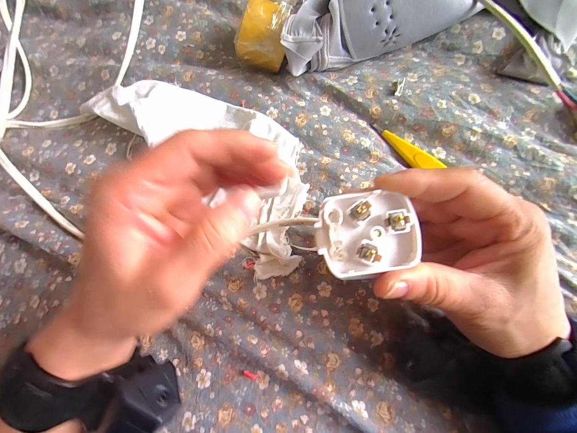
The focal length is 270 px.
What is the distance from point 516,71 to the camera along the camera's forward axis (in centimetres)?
26.9

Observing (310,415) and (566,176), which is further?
(566,176)

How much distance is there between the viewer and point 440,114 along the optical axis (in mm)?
259

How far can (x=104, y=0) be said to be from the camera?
334 millimetres

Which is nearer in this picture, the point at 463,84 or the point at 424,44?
the point at 463,84

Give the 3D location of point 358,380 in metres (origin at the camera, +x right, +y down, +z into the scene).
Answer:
(0.050, 0.118, 0.196)

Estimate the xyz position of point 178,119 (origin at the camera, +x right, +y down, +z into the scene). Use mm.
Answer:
(-110, -96, 273)

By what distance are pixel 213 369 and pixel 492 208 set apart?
21.0cm

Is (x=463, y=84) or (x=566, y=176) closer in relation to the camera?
(x=566, y=176)

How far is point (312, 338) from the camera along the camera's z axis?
203mm

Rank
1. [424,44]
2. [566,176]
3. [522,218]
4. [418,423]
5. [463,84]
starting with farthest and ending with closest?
[424,44] → [463,84] → [566,176] → [418,423] → [522,218]

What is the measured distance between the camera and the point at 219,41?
12.74 inches

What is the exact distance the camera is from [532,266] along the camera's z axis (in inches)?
5.35

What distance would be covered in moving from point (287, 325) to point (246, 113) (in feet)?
0.66

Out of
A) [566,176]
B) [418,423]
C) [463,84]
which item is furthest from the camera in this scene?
[463,84]

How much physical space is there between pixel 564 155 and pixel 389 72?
0.17 m

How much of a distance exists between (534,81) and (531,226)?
21.9 cm

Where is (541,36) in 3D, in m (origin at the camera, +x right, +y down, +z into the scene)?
(0.244, -0.173, 0.263)

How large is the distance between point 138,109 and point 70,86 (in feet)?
0.44

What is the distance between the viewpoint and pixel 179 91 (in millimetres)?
278

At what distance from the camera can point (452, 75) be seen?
0.27 metres

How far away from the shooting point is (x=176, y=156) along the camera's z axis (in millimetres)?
121

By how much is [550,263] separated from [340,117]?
198 mm
